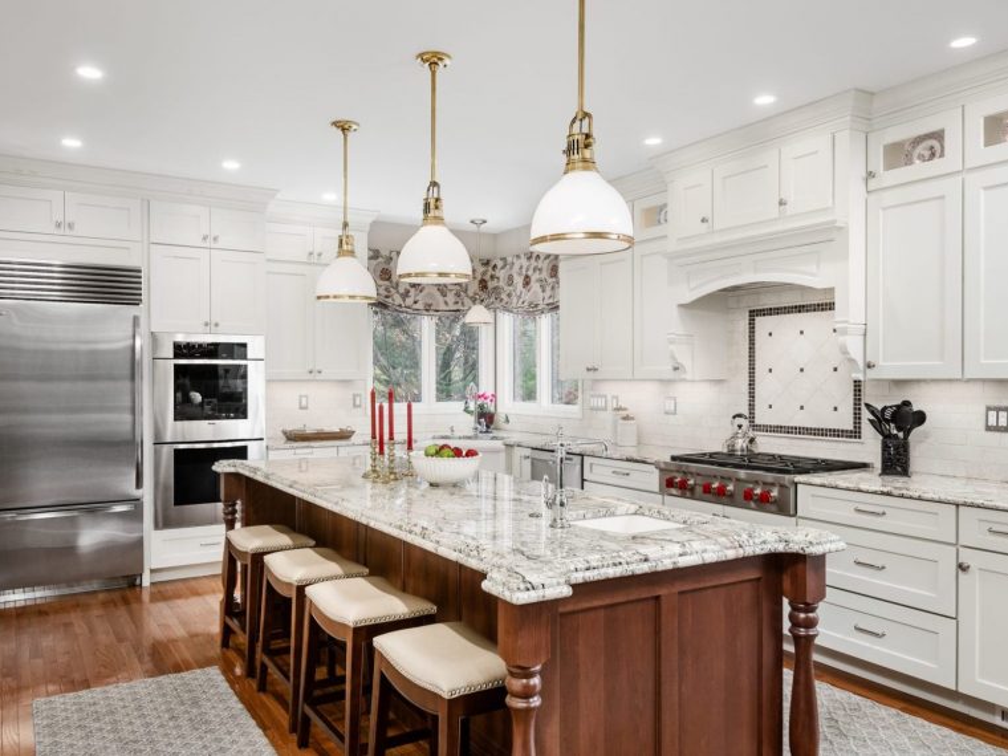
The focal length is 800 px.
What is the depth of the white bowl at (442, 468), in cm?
307.6
